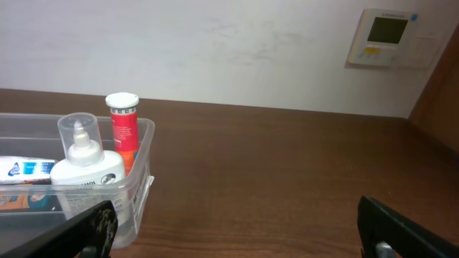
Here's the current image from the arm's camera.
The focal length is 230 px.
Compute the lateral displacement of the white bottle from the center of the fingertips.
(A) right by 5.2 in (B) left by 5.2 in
(B) left by 5.2 in
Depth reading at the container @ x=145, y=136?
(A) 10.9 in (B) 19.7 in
(A) 10.9 in
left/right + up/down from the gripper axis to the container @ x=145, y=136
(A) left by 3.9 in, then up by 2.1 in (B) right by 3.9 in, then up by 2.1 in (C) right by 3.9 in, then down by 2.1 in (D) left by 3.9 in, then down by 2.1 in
(D) left by 3.9 in, then down by 2.1 in
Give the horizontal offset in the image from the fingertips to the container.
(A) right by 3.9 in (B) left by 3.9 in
(B) left by 3.9 in
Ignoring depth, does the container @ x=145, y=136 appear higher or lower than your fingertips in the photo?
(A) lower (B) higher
(B) higher
